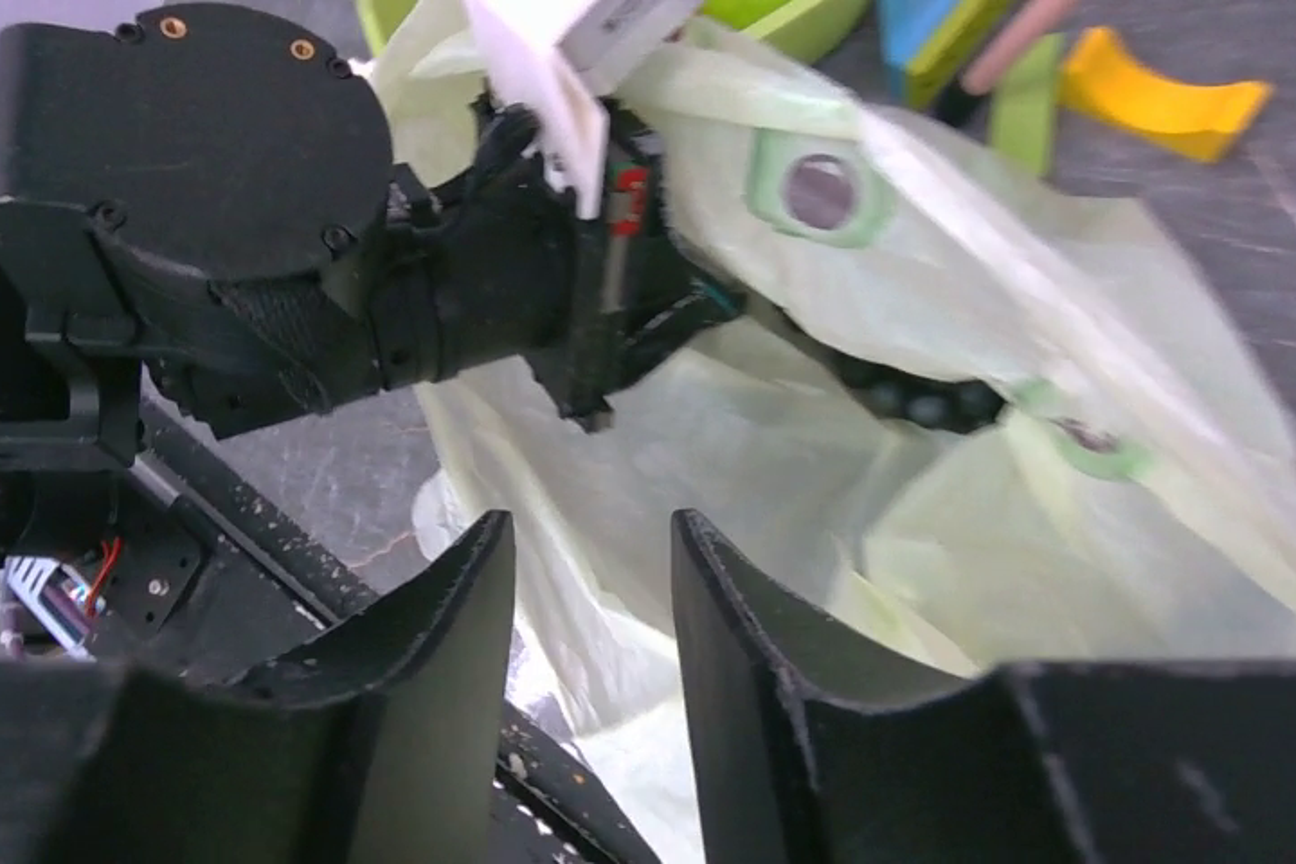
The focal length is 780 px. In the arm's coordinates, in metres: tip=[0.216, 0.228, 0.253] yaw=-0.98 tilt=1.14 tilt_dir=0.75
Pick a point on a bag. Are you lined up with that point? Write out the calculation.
Bag: at (1104, 530)
Going straight down, the gripper lands at: (763, 579)
Offset right in the picture ≈ 0.129 m
Offset up in the picture ≈ 0.012 m
Picture right, in the arm's axes = (cos(yaw), sin(yaw)) = (cos(-0.98), sin(-0.98)) = (0.557, -0.830)
Picture up, in the arm's axes = (-sin(yaw), cos(yaw)) = (0.830, 0.557)
Move = offset right × picture right + offset up × picture up = 0.129 × (0.557, -0.830) + 0.012 × (0.830, 0.557) = (0.082, -0.100) m
Target = tip + move = (0.216, 0.228) + (0.082, -0.100) = (0.298, 0.128) m
Distance to move = √(0.082² + (-0.100)²) = 0.129 m
Lined up (within 0.02 m)? 0.129 ≥ 0.02, so no
